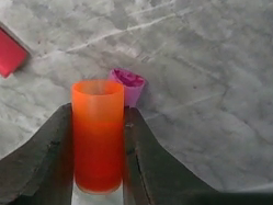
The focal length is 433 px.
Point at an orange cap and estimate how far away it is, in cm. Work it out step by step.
Location: (98, 132)
Edges: (96, 79), (101, 192)
Apparent size = √((101 − 96)² + (192 − 79)²) = 113 px
Physical size ≈ 3.6 cm
Distance = focal length × physical size ÷ apparent size = 433 × 3.6 ÷ 113 = 13.8 cm
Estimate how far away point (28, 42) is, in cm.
15.7
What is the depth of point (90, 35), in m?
0.15
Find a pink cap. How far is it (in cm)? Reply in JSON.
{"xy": [129, 85], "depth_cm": 14.8}
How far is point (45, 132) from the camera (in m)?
0.12
